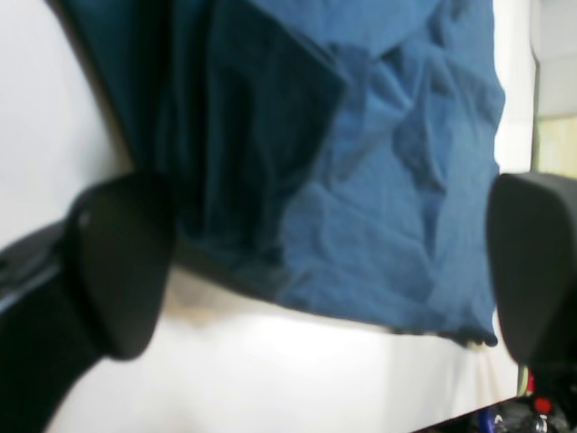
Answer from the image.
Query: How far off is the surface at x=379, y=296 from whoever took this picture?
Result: It's 29.6 cm away.
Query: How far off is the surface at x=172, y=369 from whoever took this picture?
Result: It's 18.1 cm away.
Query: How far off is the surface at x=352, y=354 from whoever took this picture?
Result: It's 28.5 cm away.
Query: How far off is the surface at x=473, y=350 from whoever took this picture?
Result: It's 44.2 cm away.
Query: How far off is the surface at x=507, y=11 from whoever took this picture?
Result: It's 61.0 cm away.
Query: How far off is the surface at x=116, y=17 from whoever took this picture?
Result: It's 16.5 cm away.
